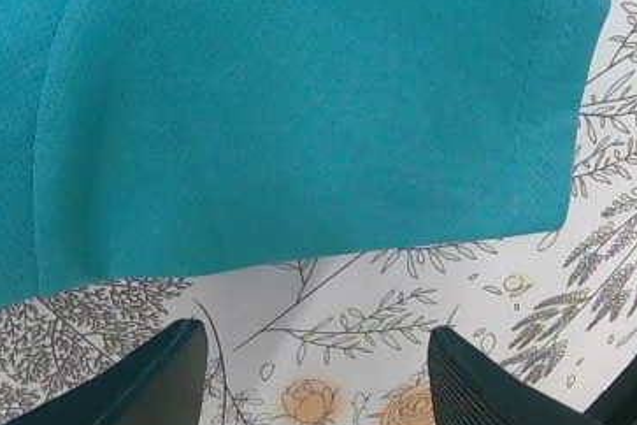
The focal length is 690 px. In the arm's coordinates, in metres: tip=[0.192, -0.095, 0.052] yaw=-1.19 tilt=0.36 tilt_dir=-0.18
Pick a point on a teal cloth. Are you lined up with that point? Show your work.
Teal cloth: at (76, 55)
Spot straight below the gripper: (285, 248)
Offset right in the image ≈ -0.043 m
Offset up in the image ≈ 0.054 m
Image right, in the arm's axes = (cos(yaw), sin(yaw)) = (cos(-1.19), sin(-1.19)) = (0.372, -0.928)
Image up, in the arm's axes = (-sin(yaw), cos(yaw)) = (0.928, 0.372)
Move = offset right * image right + offset up * image up = -0.043 * (0.372, -0.928) + 0.054 * (0.928, 0.372) = (0.034, 0.060) m
Target = tip + move = (0.192, -0.095) + (0.034, 0.060) = (0.226, -0.035) m
Distance to move = sqrt(0.034^2 + 0.060^2) = 0.069 m
Lined up (within 0.02 m)? 0.069 >= 0.02, so no
